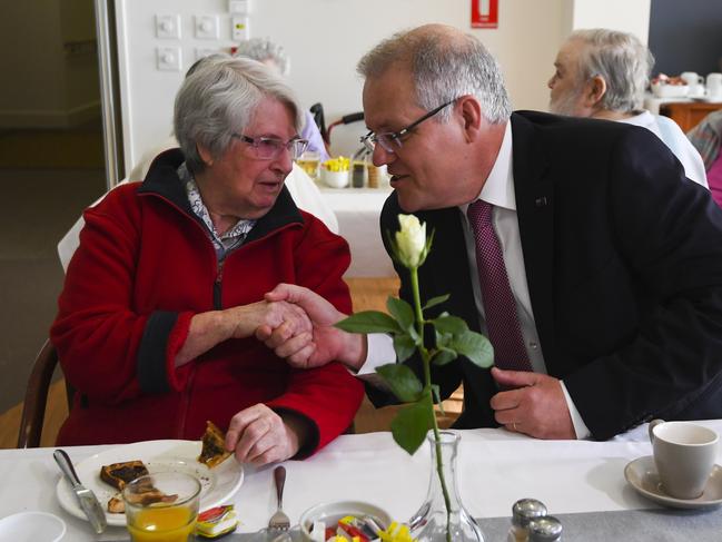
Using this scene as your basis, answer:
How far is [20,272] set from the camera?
17.4ft

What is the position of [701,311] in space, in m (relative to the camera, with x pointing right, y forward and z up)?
(0.59, 1.53, -0.07)

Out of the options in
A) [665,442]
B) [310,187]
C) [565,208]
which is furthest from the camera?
[310,187]

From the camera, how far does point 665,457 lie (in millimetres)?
1188

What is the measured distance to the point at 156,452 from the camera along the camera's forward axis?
1370 mm

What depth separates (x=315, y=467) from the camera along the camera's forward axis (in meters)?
1.33

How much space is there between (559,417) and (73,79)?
9.94 m

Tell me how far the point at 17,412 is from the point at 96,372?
79.5 inches

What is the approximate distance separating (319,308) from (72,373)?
48cm

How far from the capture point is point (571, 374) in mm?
1559

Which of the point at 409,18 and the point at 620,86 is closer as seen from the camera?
the point at 620,86

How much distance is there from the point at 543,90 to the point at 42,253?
3426mm

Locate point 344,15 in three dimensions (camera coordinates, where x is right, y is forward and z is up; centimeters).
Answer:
(-11, 565, 163)

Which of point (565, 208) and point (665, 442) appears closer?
point (665, 442)

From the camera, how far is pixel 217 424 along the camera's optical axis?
173 centimetres

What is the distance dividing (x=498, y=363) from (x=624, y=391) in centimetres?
29

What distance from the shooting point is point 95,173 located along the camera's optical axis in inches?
340

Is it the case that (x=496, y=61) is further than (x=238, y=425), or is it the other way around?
(x=496, y=61)

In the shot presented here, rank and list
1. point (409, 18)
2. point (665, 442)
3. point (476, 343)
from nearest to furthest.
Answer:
point (476, 343)
point (665, 442)
point (409, 18)

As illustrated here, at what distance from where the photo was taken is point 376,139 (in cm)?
167

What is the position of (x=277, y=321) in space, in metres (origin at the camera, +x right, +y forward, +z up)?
(-0.15, 1.60, -0.09)

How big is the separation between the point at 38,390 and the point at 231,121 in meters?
0.64

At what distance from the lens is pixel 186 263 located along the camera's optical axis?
176 centimetres
